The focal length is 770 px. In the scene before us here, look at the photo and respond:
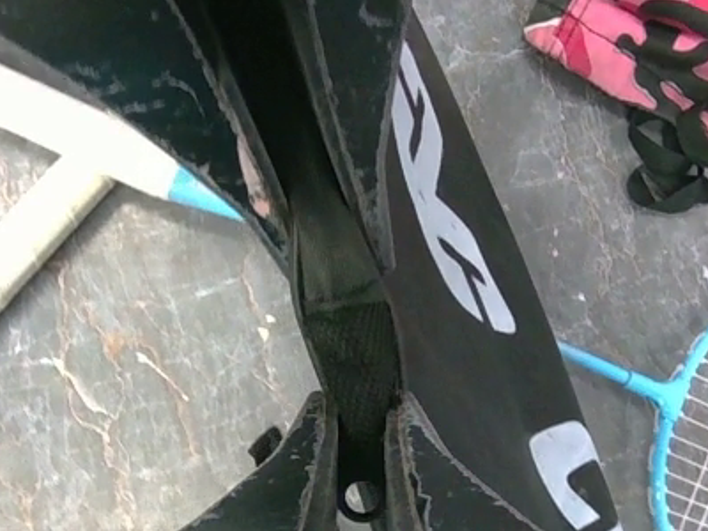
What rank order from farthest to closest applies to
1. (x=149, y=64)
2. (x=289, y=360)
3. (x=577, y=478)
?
(x=289, y=360)
(x=577, y=478)
(x=149, y=64)

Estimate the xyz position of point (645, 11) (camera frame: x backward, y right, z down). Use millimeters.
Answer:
(-376, 142, -123)

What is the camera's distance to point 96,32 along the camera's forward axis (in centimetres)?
9.3

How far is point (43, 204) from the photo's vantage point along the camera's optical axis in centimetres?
36.3

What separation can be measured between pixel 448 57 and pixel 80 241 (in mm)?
208

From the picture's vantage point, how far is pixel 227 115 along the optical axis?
0.393ft

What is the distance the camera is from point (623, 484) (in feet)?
1.239

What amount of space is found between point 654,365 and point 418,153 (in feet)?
0.703

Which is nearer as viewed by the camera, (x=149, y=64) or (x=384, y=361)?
(x=149, y=64)

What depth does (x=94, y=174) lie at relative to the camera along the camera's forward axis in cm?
36.5

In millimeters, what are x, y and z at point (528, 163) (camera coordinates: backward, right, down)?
(-398, 90, -52)

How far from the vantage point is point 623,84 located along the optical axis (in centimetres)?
38.6

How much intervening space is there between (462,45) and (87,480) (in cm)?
28.9

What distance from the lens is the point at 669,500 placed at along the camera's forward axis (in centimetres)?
36.0

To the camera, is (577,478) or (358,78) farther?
(577,478)

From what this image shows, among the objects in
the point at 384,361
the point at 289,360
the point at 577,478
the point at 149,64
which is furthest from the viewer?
the point at 289,360

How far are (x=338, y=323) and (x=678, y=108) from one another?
1.023 ft

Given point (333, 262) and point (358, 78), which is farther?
point (333, 262)

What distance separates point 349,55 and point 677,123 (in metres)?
0.318

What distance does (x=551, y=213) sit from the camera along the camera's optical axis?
1.295 feet

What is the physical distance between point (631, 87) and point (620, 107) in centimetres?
1.7

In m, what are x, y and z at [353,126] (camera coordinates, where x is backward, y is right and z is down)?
(-0.130, 0.000, -0.023)

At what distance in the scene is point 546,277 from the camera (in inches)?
15.35
